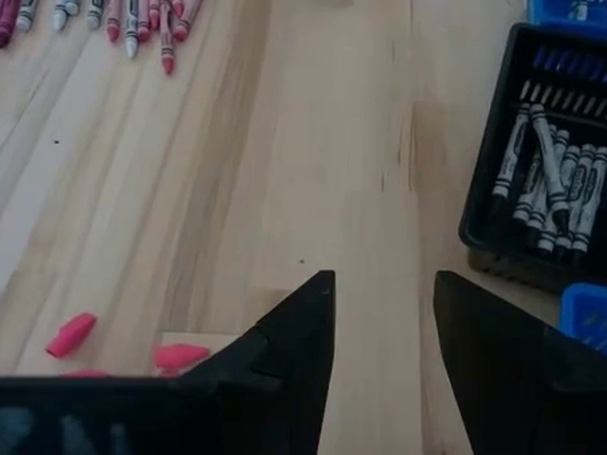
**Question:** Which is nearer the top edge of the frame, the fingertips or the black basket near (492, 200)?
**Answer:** the black basket near (492, 200)

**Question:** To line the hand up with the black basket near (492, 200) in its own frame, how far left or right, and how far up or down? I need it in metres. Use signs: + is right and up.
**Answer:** 0.07, -0.02

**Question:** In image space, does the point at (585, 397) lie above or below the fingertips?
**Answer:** below

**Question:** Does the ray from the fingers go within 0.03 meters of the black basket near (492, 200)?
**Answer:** nope

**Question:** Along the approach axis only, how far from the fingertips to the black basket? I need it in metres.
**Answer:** 0.15

